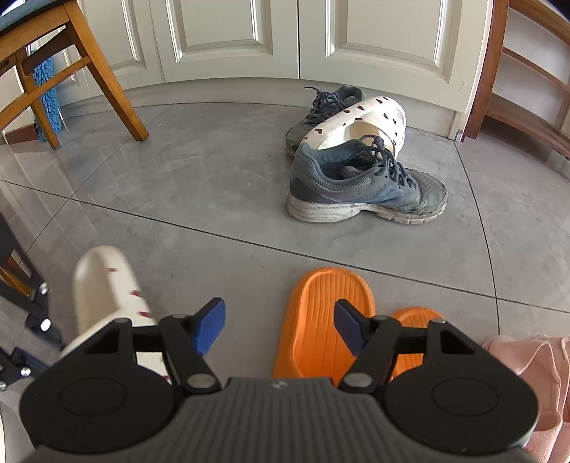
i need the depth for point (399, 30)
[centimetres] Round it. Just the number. 37
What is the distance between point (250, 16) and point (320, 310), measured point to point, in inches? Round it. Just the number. 24
